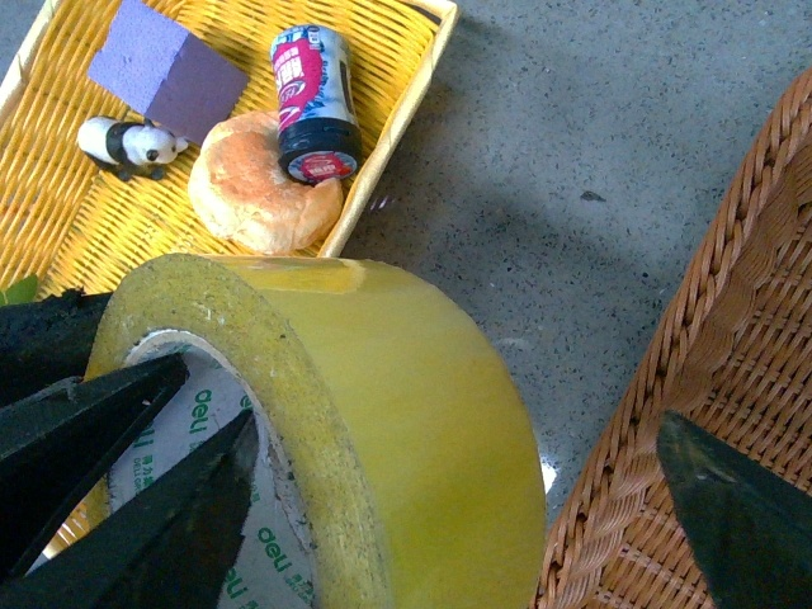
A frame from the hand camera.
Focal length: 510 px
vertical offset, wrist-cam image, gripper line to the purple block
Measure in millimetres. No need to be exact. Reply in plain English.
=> In the tool frame, the purple block's up/down displacement from the approach line is 47 millimetres up.
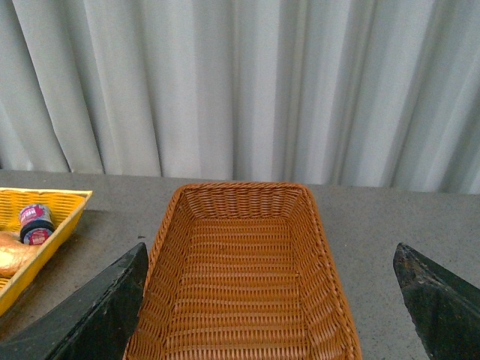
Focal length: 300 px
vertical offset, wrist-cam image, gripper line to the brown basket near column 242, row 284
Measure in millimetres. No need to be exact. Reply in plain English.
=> In the tool frame, the brown basket's up/down displacement from the approach line is 264 millimetres down.
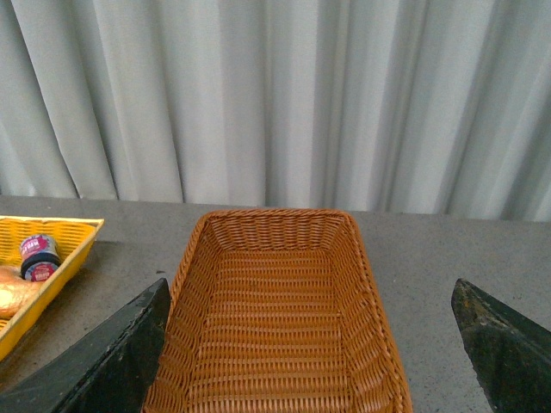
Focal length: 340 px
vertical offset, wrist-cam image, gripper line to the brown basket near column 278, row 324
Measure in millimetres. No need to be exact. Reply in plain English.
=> In the tool frame, the brown basket's up/down displacement from the approach line is 264 millimetres down.
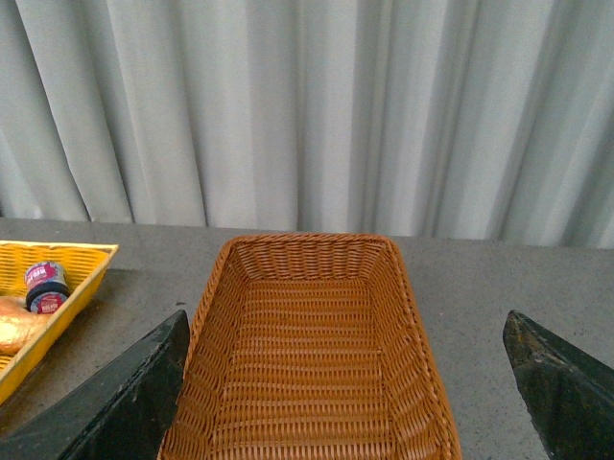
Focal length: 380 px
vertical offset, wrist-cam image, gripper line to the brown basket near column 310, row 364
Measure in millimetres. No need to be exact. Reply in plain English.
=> In the tool frame, the brown basket's up/down displacement from the approach line is 265 millimetres down.
